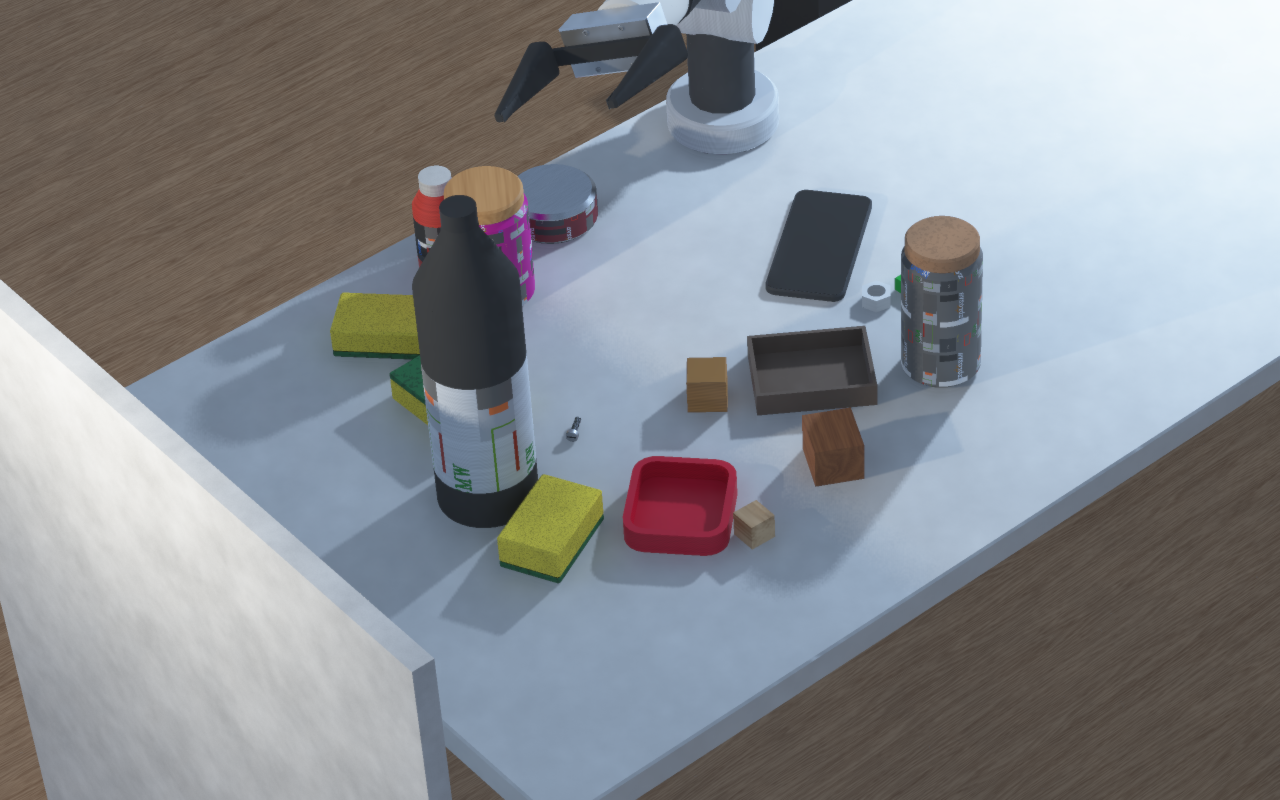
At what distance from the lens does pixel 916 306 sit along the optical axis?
2954 mm

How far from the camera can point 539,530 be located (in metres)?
2.848

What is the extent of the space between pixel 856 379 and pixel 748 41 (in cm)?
38.2

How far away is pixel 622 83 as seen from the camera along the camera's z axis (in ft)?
9.094

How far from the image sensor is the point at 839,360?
9.977 ft

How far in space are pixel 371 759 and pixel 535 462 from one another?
425 millimetres

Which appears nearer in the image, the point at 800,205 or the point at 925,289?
the point at 925,289

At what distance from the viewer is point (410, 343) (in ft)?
10.045

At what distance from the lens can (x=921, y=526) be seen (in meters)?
2.878

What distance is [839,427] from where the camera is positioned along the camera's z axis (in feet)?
9.578

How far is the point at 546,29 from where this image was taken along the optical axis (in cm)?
486.6

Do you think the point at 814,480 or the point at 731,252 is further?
the point at 731,252

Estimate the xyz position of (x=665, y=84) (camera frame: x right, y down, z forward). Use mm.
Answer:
(35, -438, 4751)

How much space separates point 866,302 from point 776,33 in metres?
1.287

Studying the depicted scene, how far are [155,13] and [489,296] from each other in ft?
7.601

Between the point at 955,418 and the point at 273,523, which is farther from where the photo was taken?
the point at 955,418

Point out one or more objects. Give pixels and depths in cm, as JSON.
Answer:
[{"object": "cube", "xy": [754, 524], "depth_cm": 285.4}, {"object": "can", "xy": [559, 202], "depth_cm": 318.2}]

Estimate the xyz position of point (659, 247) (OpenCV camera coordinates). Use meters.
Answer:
(0.018, -0.142, 3.181)
